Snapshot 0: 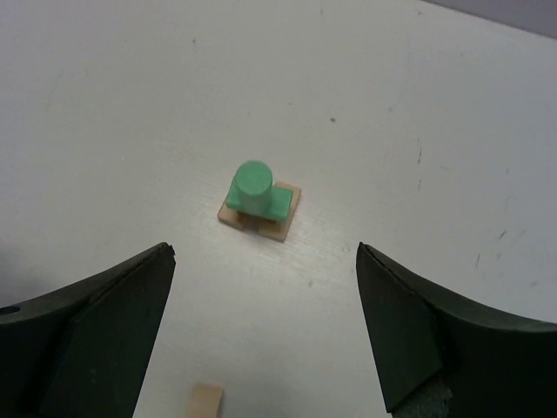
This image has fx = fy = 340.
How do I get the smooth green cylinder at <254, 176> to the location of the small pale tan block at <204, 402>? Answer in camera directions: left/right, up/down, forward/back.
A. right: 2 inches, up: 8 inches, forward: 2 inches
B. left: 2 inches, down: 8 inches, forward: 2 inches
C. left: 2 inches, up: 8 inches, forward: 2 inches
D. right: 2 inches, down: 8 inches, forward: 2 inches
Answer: B. left: 2 inches, down: 8 inches, forward: 2 inches
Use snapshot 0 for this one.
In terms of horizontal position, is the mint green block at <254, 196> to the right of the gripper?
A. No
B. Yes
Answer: A. No
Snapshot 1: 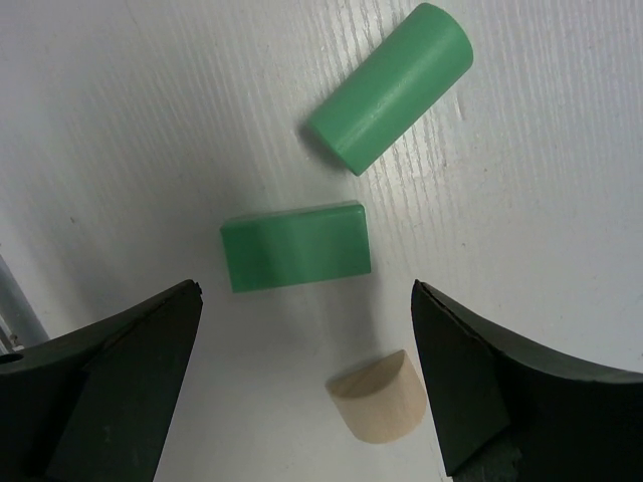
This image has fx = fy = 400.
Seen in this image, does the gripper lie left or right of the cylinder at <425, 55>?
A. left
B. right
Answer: A. left
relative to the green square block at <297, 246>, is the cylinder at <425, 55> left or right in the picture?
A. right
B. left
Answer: A. right
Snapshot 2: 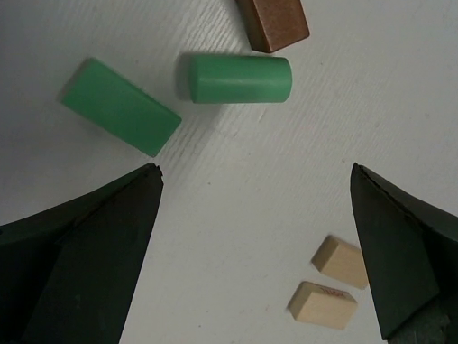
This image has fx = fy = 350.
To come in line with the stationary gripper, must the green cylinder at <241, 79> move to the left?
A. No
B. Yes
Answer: A. No
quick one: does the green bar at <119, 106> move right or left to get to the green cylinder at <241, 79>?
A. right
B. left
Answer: A. right
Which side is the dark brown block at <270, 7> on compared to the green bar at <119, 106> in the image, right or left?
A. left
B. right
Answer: B. right
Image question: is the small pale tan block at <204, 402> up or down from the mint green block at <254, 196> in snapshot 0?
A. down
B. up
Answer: A. down
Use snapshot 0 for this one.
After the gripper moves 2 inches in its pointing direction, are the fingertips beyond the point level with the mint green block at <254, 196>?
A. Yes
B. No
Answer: B. No
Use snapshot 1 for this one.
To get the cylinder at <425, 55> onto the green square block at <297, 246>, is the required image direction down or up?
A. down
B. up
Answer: A. down
